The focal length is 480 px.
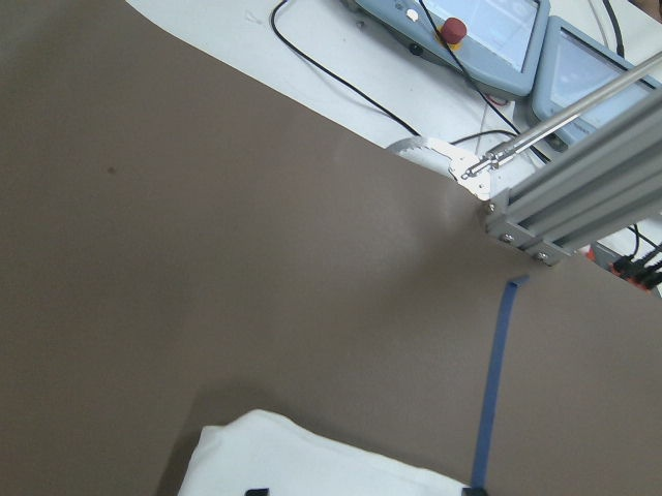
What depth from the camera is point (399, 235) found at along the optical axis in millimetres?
340

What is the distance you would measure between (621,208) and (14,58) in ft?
1.252

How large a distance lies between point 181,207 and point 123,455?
13.7 cm

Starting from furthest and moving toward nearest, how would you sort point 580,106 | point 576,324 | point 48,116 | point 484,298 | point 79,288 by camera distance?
point 580,106 → point 576,324 → point 484,298 → point 48,116 → point 79,288

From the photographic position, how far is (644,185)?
11.12 inches

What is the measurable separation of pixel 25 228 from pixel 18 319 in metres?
0.049

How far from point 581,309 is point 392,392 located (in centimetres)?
18.6

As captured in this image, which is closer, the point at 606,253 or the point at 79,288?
the point at 79,288

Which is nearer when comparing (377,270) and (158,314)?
(158,314)

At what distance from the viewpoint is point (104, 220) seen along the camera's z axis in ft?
0.878

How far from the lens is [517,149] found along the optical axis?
0.529 metres

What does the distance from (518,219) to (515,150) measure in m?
0.215

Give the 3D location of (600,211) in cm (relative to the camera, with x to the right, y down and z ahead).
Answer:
(17.4, -2.6, 31.2)

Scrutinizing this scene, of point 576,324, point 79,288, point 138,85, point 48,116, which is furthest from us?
point 576,324

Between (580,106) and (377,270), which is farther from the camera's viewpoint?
(580,106)

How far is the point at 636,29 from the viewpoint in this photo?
821 millimetres

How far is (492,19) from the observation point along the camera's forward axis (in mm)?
625

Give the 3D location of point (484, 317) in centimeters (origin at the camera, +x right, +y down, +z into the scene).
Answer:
(10.8, 4.7, 34.0)

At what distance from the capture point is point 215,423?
9.83 inches

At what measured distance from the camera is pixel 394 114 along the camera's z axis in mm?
535

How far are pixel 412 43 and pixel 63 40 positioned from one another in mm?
396

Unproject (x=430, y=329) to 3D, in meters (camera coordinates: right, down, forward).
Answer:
(0.066, 0.052, 0.320)

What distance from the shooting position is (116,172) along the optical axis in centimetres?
28.1
